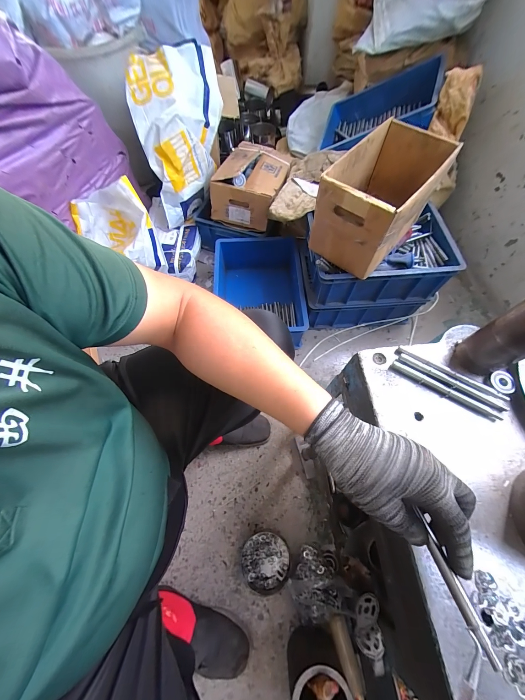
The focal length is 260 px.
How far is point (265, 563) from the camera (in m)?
0.649
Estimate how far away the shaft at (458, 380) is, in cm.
39.8
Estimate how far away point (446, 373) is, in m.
0.396
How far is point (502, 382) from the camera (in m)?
0.394
